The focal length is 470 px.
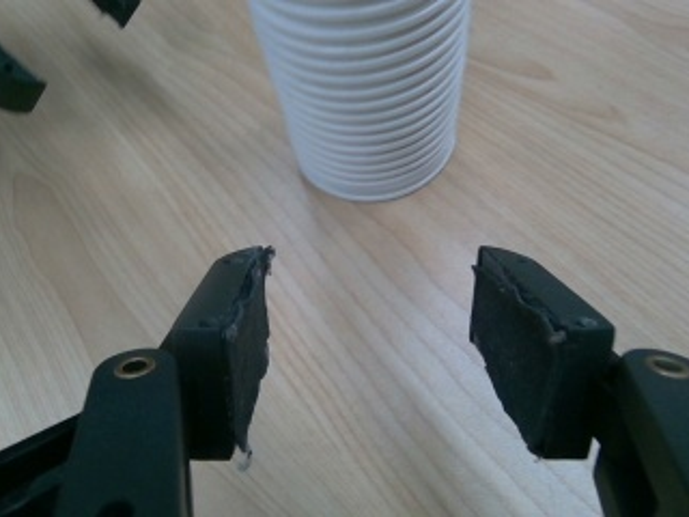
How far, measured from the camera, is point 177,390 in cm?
6.3

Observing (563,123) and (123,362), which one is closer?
(123,362)

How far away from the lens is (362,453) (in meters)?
0.156

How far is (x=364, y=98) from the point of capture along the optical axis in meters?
0.150

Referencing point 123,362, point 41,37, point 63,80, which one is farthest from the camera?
point 41,37

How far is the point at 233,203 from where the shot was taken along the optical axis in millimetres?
209

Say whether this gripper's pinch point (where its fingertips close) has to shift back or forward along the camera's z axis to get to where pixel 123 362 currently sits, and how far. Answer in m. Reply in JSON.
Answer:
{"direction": "back", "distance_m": 0.045}

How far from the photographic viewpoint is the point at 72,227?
214 millimetres

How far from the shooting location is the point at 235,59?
0.827 ft

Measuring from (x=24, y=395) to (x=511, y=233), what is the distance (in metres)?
0.202

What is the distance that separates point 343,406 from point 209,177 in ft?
0.399

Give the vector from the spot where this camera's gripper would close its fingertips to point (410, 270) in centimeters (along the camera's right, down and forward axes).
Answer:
(2.0, -0.2, 7.1)

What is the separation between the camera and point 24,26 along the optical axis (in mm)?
291

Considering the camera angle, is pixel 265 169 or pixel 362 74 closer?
pixel 362 74

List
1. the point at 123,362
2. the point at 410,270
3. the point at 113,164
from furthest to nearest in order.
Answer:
the point at 113,164 → the point at 410,270 → the point at 123,362

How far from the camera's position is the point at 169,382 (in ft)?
0.209

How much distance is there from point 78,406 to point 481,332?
0.156 m

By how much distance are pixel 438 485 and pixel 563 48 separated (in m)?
0.204

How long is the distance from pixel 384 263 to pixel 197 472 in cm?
10.2

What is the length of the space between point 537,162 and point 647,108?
0.183 feet

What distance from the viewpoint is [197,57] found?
25.7 cm

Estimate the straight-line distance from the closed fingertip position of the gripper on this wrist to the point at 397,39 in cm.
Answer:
7.3

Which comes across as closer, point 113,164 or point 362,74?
point 362,74

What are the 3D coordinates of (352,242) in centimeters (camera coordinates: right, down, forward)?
(0.3, -0.7, 19.3)

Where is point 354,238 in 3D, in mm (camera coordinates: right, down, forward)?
(4, -8, 194)

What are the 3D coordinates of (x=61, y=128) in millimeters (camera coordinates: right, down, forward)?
(-151, -70, 245)

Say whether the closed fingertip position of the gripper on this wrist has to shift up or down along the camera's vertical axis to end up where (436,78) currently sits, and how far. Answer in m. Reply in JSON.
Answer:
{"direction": "up", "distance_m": 0.066}
